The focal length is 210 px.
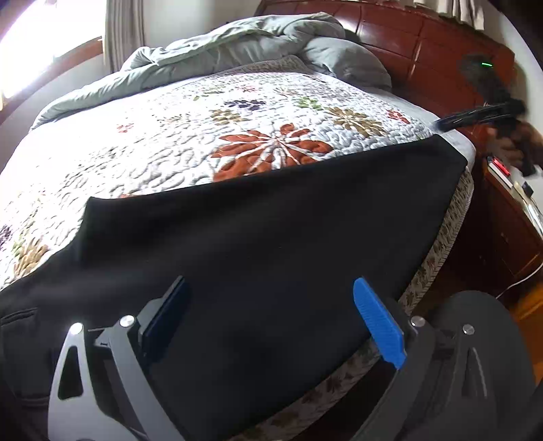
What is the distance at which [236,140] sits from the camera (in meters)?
0.268

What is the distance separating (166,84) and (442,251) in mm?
1013

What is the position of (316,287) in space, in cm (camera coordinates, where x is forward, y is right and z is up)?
(13.9, 3.0, -4.5)

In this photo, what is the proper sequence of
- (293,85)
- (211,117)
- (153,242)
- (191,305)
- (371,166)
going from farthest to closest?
(293,85) → (211,117) → (371,166) → (153,242) → (191,305)

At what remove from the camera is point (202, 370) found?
9.6 cm

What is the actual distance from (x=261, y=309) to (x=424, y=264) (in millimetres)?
167

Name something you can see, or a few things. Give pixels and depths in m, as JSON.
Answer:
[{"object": "floral quilt", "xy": [203, 129], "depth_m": 0.294}, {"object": "bed", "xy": [425, 276], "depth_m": 0.163}, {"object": "pants", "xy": [271, 217], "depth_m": 0.179}]

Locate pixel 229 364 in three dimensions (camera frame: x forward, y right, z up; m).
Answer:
(0.101, -0.026, -0.084)

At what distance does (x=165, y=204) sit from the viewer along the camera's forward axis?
0.554 feet

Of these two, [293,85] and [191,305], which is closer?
[191,305]

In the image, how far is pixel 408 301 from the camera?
14.6cm

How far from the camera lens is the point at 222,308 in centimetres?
12.6

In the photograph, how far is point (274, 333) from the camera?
116 millimetres

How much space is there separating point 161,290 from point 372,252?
16.8cm

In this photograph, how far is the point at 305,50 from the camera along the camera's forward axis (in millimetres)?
625

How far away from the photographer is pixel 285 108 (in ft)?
1.192

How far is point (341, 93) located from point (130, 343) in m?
0.659
